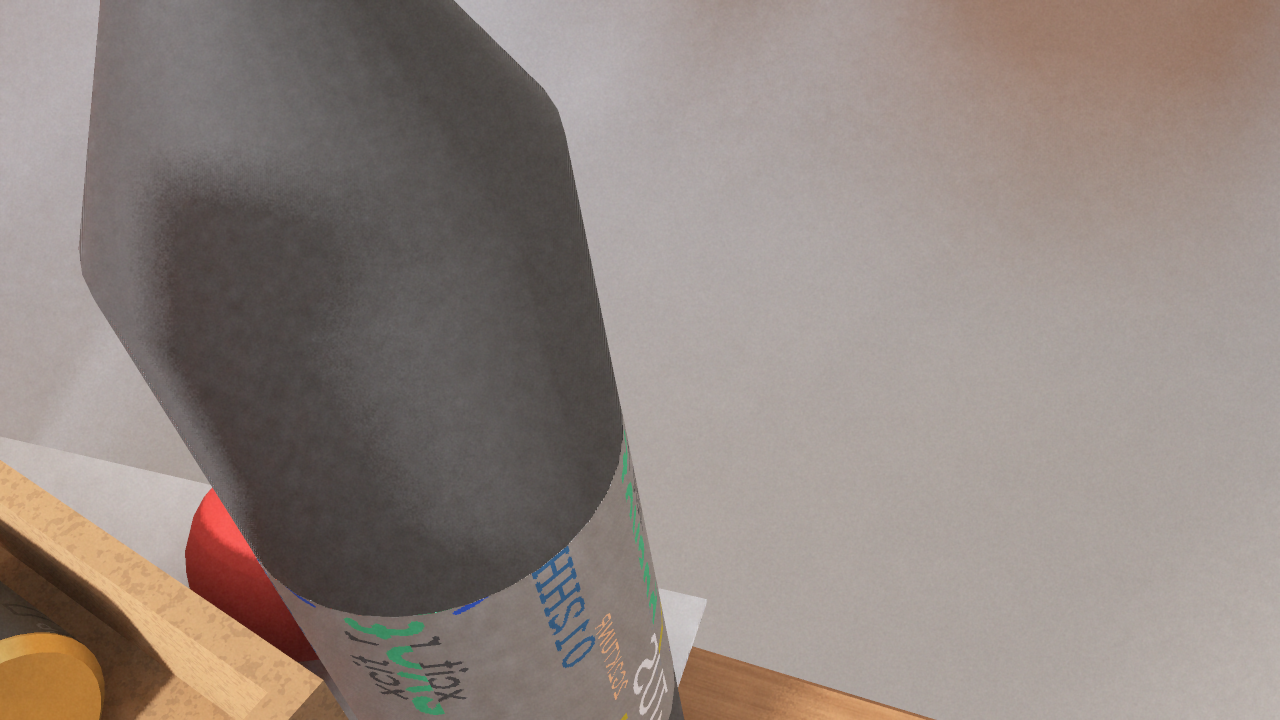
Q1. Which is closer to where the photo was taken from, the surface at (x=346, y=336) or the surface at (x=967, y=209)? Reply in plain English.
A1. The surface at (x=346, y=336) is closer.

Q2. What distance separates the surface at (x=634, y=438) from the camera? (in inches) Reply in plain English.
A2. Estimated at 49.3 in.

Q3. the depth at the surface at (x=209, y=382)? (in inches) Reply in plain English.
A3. The depth is 7.8 in.

